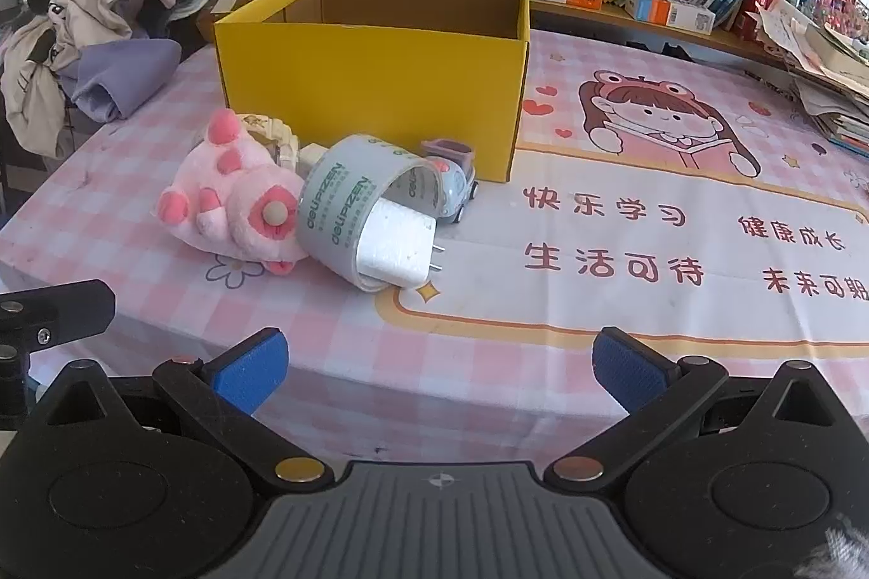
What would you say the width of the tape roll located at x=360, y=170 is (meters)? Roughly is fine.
0.08
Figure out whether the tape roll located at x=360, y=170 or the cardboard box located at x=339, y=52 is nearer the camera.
tape roll
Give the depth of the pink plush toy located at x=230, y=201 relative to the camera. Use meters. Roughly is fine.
0.26
